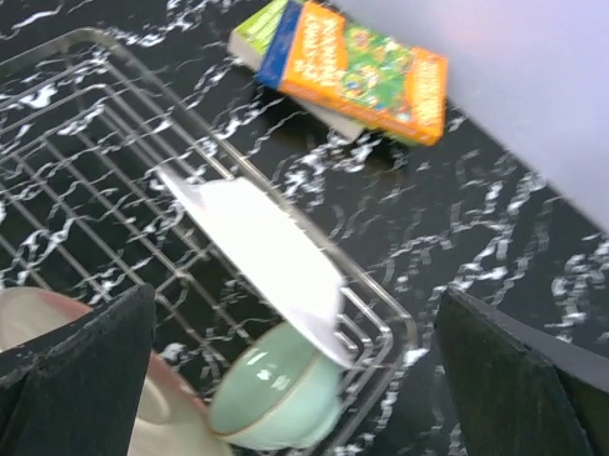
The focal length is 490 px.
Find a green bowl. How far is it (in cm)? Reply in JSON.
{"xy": [301, 410], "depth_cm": 33.9}
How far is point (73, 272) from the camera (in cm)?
45.4
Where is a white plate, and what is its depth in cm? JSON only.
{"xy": [244, 223], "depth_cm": 30.8}
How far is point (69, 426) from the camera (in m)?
0.094
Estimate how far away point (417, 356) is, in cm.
51.5
